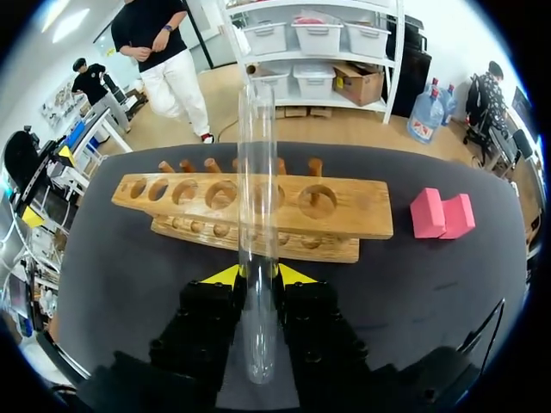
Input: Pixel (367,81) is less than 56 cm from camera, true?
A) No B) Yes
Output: A
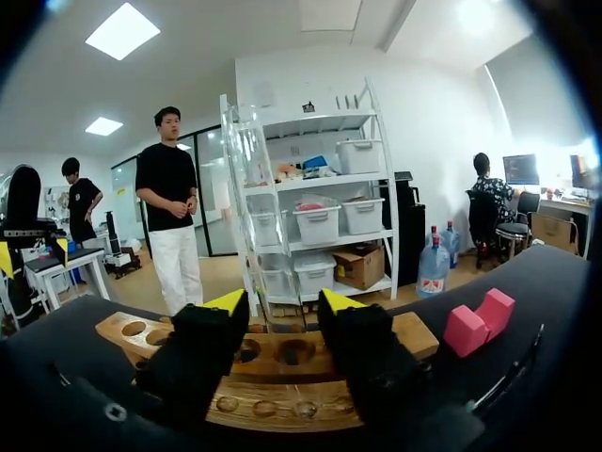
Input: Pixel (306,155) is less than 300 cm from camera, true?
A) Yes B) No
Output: A
